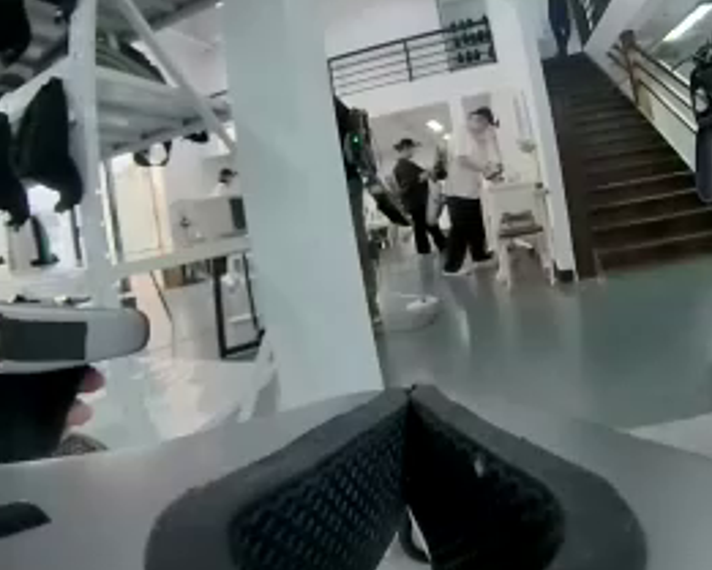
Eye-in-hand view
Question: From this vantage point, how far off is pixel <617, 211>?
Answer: 289 centimeters

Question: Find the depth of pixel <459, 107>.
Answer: 620 centimeters

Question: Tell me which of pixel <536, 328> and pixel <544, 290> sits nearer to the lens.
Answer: pixel <536, 328>

